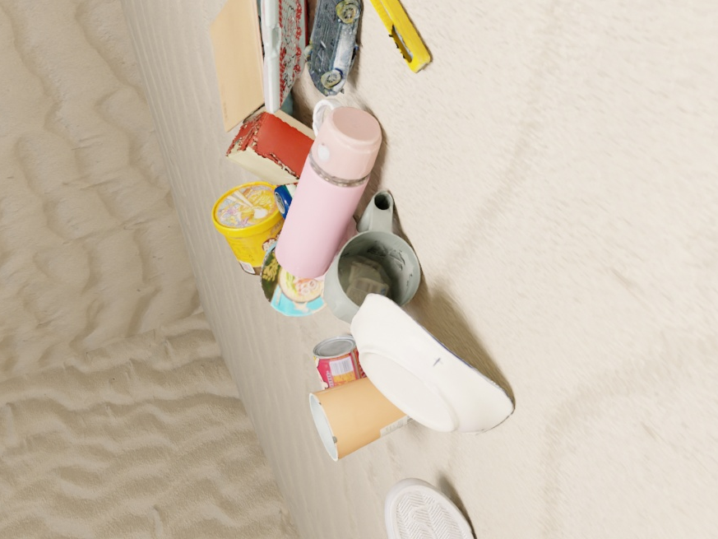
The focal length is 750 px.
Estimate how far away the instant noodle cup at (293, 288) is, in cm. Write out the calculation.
Edge pixels: (263, 260), (324, 306)
Actual span parallel to the image plane ~ 10.9 cm
Apparent span = sqrt((324 - 263)**2 + (306 - 260)**2) = 76 px
Depth = focal length * actual span / apparent span = 750 * 10.9 / 76 = 107.6 cm
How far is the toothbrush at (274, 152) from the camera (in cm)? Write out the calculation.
Edge pixels: (280, 112), (280, 185)
Actual span parallel to the image plane ~ 10.9 cm
Apparent span = 185 - 112 = 73 px
Depth = focal length * actual span / apparent span = 750 * 10.9 / 73 = 112.0 cm
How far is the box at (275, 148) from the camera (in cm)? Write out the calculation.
Edge pixels: (239, 127), (304, 163)
Actual span parallel to the image plane ~ 9.3 cm
Apparent span = sqrt((304 - 239)**2 + (163 - 127)**2) = 74 px
Depth = focal length * actual span / apparent span = 750 * 9.3 / 74 = 94.3 cm
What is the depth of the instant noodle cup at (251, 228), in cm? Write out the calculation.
Edge pixels: (251, 182), (251, 274)
Actual span parallel to the image plane ~ 14.9 cm
Apparent span = 274 - 182 = 92 px
Depth = focal length * actual span / apparent span = 750 * 14.9 / 92 = 121.5 cm
